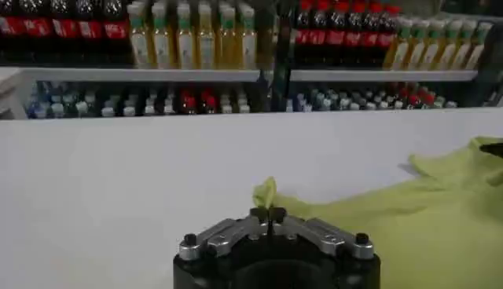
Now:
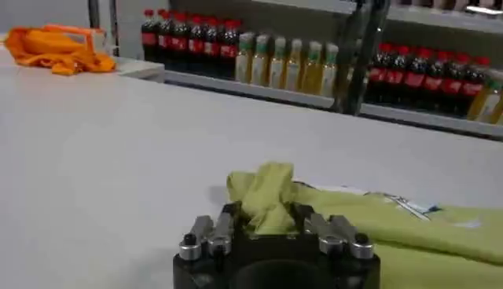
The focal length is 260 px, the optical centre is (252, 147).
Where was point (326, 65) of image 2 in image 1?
[244, 33]
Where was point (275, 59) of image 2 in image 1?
[182, 33]
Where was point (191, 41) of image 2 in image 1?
[56, 21]
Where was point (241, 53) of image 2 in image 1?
[136, 31]
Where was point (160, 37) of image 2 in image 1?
[1, 20]
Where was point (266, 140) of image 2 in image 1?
[221, 215]
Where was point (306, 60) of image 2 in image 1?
[219, 30]
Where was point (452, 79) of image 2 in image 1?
[369, 32]
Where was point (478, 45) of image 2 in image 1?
out of view
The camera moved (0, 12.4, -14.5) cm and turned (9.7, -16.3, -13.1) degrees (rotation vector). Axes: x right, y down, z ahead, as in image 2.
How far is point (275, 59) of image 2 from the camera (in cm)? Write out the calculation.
In image 1: (182, 33)
Lens distortion: small
Corrected for the turn = (182, 33) rotated by (-9.7, 16.3, 13.1) degrees = (279, 80)
Parallax in y = 80 - 59 = 21 px
Pixels from centre = 80 - 147 = -67 px
Depth = (focal length × move down - pixels from centre × move ahead) / parallax = (260 × 12.4 - (-67) × (-14.5)) / 21 = (3224 - 971.5) / 21 = 2252.5 / 21 = 107.3 cm
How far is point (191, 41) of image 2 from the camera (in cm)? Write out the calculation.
In image 1: (56, 21)
Lens distortion: small
Corrected for the turn = (56, 21) rotated by (-9.7, 16.3, 13.1) degrees = (183, 59)
Parallax in y = 59 - 41 = 18 px
Pixels from centre = 59 - 147 = -88 px
Depth = (focal length × move down - pixels from centre × move ahead) / parallax = (260 × 12.4 - (-88) × (-14.5)) / 18 = (3224 - 1276) / 18 = 1948 / 18 = 108.2 cm
